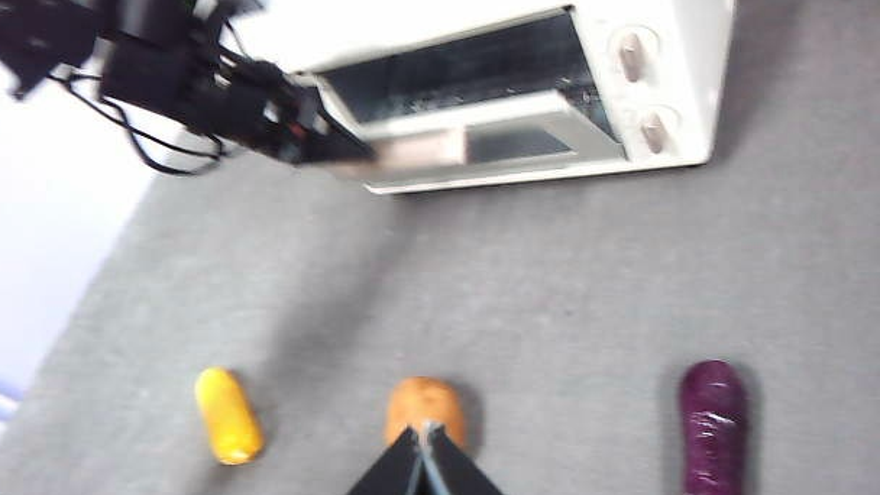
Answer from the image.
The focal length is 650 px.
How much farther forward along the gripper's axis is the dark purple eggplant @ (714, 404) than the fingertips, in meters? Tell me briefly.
Looks like 0.261 metres.

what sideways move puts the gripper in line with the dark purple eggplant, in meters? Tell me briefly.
Approximately 0.187 metres right.

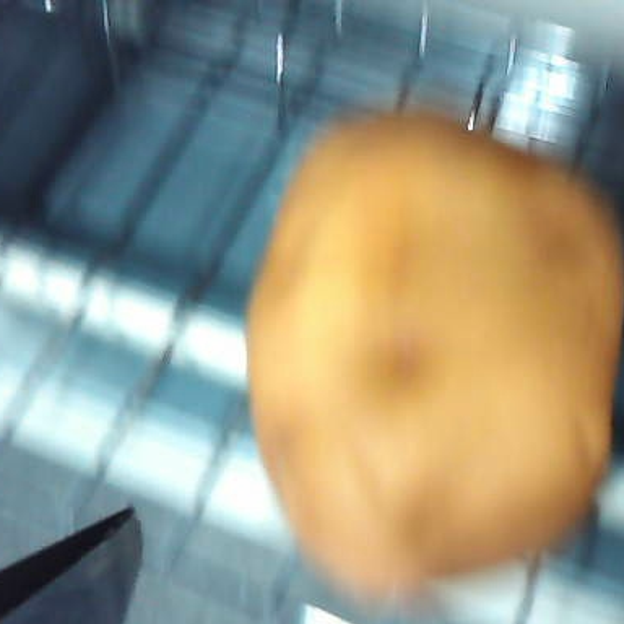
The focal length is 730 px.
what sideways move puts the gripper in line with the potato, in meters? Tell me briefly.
Approximately 0.005 metres right.

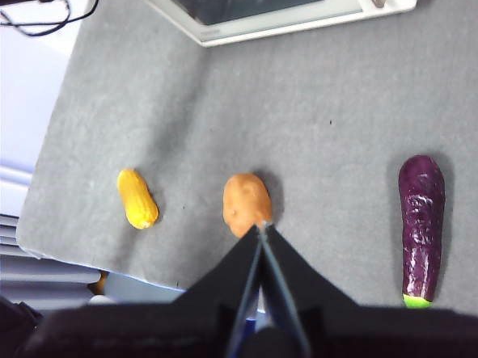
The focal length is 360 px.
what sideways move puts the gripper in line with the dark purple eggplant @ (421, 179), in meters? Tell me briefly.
Approximately 0.160 metres right.

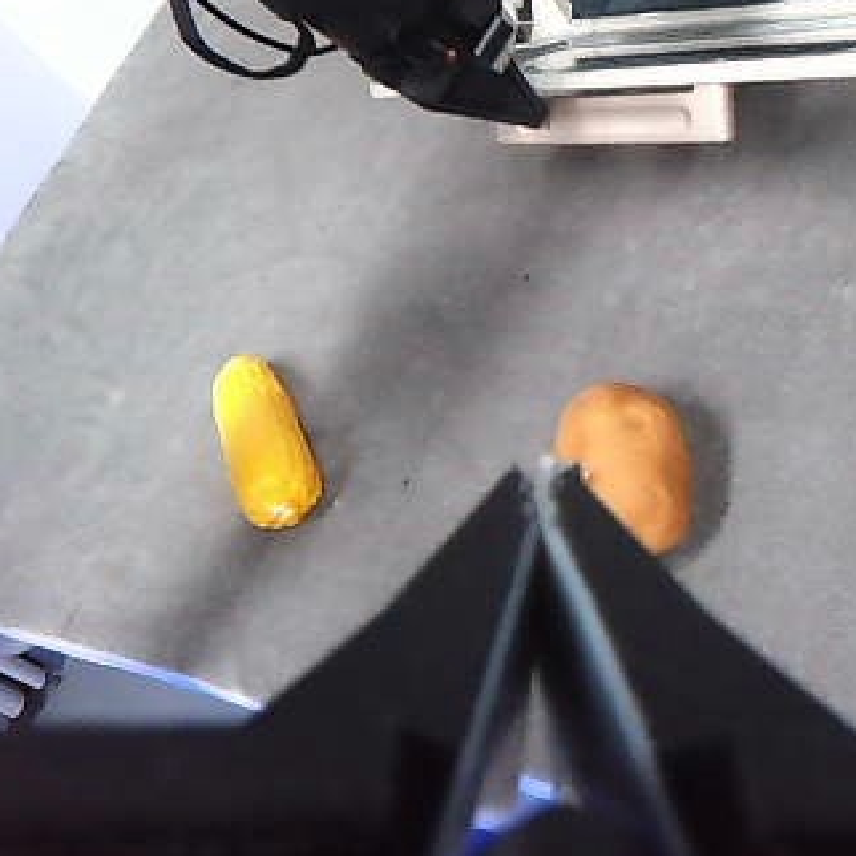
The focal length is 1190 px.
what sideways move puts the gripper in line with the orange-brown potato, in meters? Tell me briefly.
Approximately 0.032 metres right.

